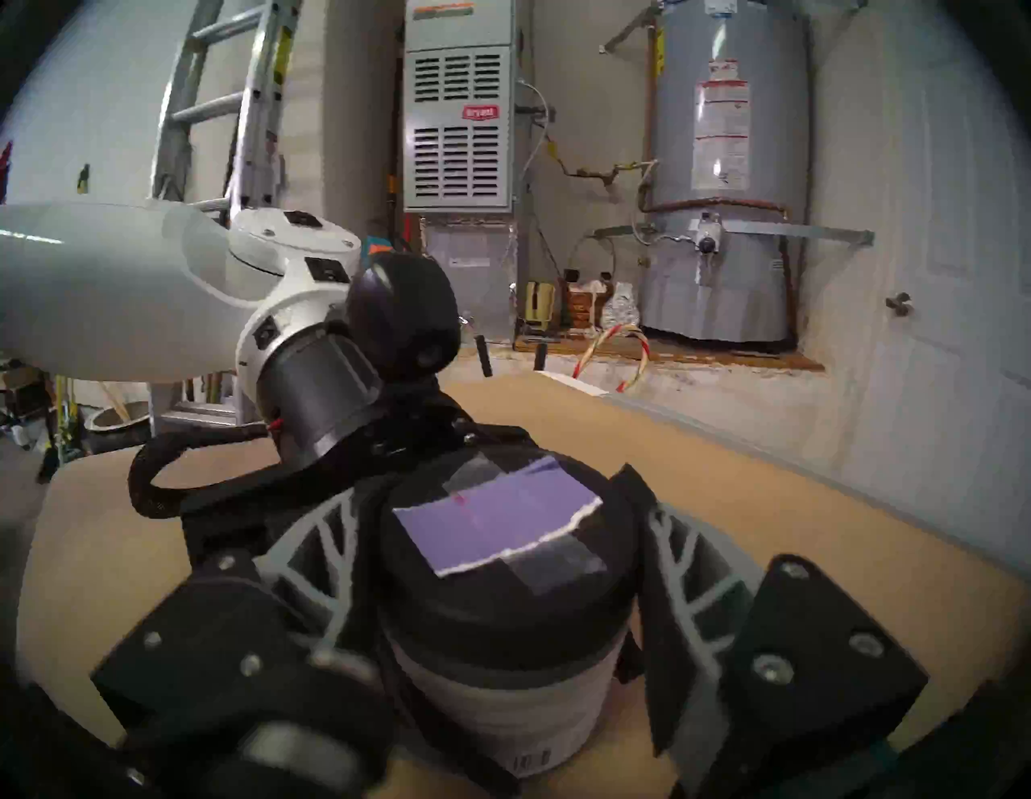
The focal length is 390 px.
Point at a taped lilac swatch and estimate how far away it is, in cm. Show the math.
Pixel: (497, 517)
Opposite edges: (416, 546), (586, 486)
Span in the image = √((586 - 416)² + (546 - 486)²) = 180 px
Actual span ≈ 4.7 cm
Distance = focal length · actual span / span in the image = 390 · 4.7 / 180 = 10.2 cm
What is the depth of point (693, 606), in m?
0.070
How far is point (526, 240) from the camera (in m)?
1.614
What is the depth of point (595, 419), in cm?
35.3
